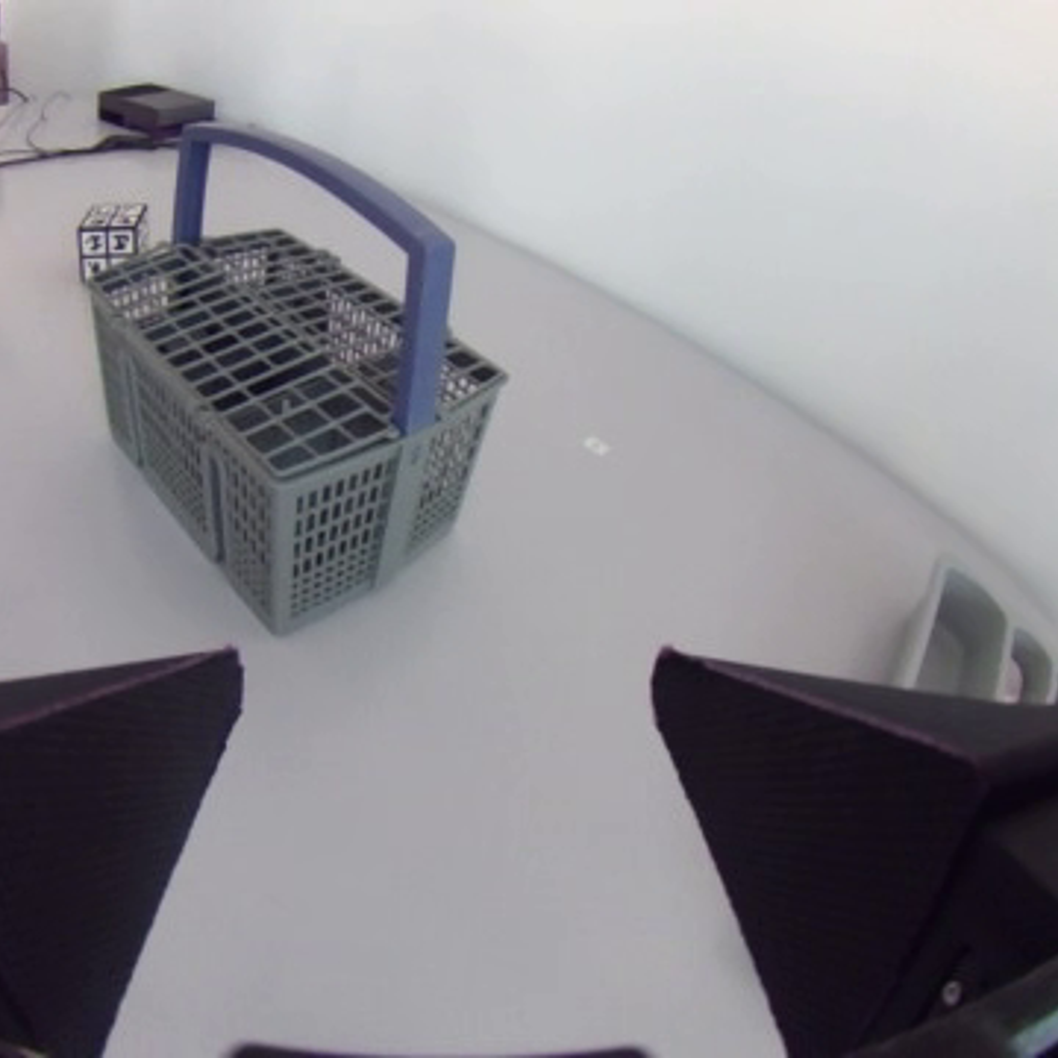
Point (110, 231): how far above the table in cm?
5.6
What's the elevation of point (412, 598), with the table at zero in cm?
0.0
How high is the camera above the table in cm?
30.8
